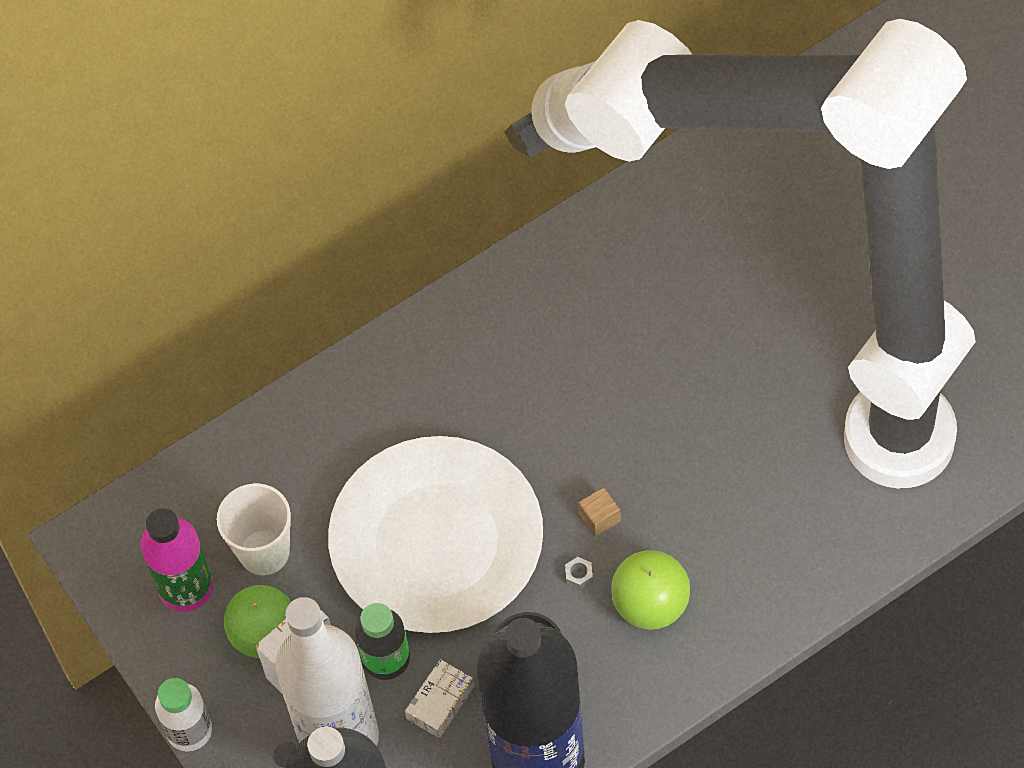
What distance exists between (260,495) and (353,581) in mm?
123

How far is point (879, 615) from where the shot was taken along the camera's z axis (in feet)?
11.81

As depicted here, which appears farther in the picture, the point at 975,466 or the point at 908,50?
the point at 975,466

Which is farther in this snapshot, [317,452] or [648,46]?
[317,452]

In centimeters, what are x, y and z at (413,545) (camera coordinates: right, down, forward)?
(-9.7, 15.8, 286.8)

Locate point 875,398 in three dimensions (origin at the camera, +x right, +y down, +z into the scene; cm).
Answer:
(34.2, 1.4, 274.9)

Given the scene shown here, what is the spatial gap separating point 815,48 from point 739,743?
2.939 ft

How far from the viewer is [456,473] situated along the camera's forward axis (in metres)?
2.90

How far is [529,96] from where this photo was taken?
316.6 cm

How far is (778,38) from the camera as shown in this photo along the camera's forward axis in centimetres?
341.3

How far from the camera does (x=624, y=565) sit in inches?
109.75

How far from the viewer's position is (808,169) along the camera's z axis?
3.05 m

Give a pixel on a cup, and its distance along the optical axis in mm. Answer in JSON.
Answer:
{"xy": [256, 527], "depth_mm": 2878}

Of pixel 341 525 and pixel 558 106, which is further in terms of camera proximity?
pixel 341 525

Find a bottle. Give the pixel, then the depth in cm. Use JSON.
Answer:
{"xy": [322, 675], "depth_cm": 258.2}

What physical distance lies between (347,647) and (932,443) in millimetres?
636

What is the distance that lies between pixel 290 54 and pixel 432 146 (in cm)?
33.0

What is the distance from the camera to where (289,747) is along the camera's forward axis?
2780 mm

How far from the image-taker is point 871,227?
8.307ft
